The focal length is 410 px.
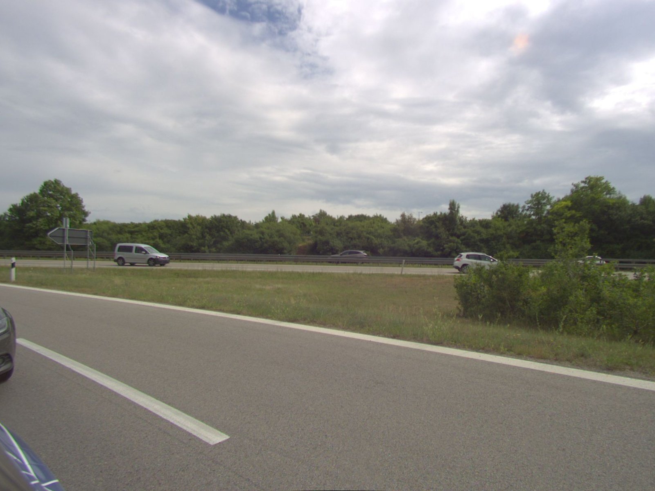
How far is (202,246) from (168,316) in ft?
177

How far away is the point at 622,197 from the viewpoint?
57044mm

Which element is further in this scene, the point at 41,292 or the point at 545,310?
the point at 41,292

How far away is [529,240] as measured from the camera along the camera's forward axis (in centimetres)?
5705

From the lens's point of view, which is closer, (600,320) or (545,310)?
(600,320)

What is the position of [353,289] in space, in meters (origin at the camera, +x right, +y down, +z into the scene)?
(1.40, 2.28, 21.47)

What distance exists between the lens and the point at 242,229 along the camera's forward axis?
6825 centimetres

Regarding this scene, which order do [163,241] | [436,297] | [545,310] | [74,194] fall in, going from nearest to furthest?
1. [545,310]
2. [436,297]
3. [163,241]
4. [74,194]

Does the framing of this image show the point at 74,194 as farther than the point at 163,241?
Yes

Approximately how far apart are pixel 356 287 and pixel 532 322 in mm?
11377

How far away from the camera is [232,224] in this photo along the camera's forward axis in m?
64.8

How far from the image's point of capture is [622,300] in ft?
34.5

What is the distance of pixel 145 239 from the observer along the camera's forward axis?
6300cm

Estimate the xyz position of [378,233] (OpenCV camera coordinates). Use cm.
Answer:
(771, -167, 6038)

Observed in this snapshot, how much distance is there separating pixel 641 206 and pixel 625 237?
500cm

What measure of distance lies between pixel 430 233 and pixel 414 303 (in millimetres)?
43441

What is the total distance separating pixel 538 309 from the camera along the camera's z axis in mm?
11972

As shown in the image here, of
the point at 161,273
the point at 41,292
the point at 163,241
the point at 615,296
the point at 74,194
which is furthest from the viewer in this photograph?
the point at 74,194

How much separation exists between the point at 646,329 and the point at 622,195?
192 feet

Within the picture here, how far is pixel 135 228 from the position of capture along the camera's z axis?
6720 centimetres

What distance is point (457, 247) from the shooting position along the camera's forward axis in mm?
55918

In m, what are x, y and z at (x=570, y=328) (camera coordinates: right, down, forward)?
(6.86, 2.28, 11.32)

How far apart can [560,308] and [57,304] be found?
14.3 meters
